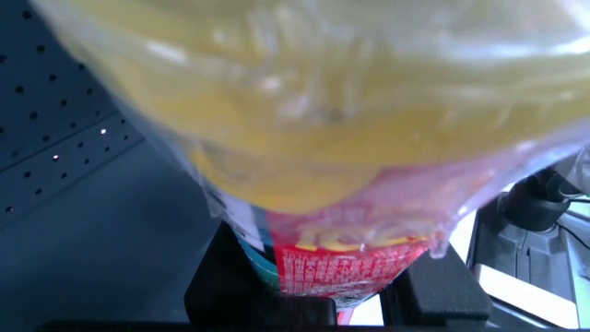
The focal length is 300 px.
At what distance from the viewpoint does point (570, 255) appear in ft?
1.54

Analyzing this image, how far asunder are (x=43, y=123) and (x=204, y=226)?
16.8 centimetres

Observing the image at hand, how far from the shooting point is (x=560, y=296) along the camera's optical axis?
1.384 feet

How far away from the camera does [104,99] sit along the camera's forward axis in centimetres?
30.1

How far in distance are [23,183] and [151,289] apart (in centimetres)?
14.9

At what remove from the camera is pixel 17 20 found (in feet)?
0.69

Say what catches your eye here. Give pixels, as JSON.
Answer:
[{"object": "tilted chip can", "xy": [350, 120]}]

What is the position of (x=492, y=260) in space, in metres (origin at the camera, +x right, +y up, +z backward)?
(0.302, -0.138, -0.454)

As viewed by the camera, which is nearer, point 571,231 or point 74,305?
point 74,305

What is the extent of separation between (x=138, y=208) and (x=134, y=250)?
48mm

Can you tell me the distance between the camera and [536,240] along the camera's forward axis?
1.582 feet

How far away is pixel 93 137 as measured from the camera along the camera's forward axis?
309 millimetres

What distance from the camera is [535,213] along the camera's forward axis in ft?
1.55

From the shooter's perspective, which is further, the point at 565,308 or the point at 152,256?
the point at 565,308

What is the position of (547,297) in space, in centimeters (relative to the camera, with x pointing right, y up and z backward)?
(35.3, -17.8, -41.6)

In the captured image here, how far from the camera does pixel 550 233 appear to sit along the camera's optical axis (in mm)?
490

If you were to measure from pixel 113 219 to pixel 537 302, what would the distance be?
54.2cm

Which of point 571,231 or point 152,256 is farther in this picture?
point 571,231
